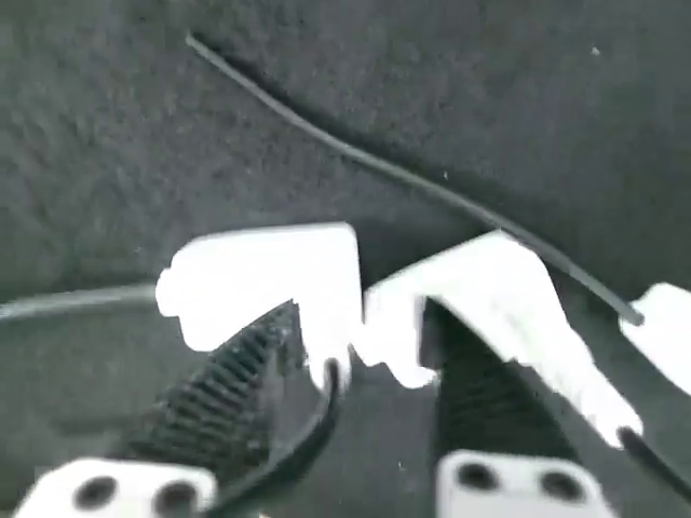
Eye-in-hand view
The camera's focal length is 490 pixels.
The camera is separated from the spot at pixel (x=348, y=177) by thirteen centimetres.
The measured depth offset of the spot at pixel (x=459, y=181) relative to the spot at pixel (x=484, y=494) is six centimetres.
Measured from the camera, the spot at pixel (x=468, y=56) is eleven centimetres away.
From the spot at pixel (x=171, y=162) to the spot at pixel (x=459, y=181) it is eight centimetres.
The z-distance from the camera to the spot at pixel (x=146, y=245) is fifteen centimetres.
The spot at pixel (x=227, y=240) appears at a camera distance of fourteen centimetres.
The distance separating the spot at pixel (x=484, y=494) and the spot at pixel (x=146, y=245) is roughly eleven centimetres.
